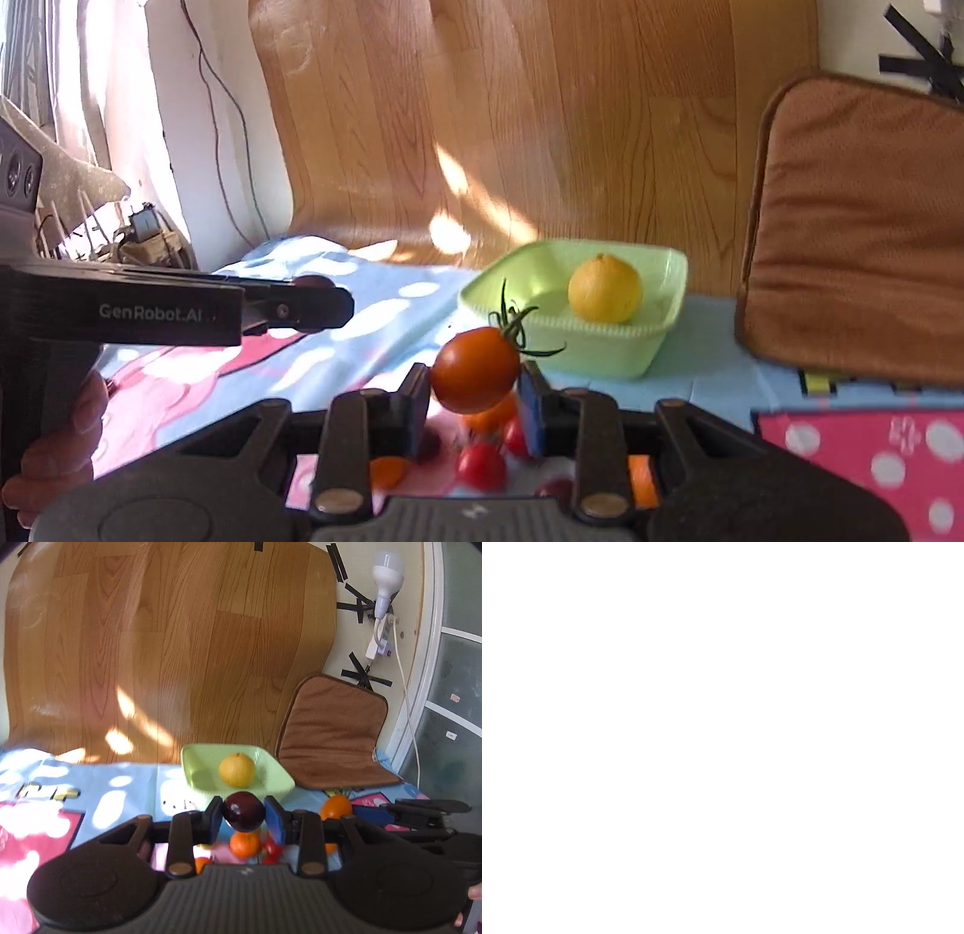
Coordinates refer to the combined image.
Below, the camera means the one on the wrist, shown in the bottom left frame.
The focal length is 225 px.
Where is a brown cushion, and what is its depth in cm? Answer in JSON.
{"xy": [331, 735], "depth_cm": 58.7}
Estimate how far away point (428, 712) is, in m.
0.574
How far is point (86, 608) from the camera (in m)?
0.283
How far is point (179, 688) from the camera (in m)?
0.425
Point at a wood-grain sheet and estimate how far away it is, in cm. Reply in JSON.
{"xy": [168, 647], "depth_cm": 37.8}
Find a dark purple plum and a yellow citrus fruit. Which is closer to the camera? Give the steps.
Dark purple plum: pixel (243, 811), depth ≈ 13.7 cm
Yellow citrus fruit: pixel (236, 770), depth ≈ 38.9 cm
Compare the depths: 13.7 < 38.9
Answer: dark purple plum
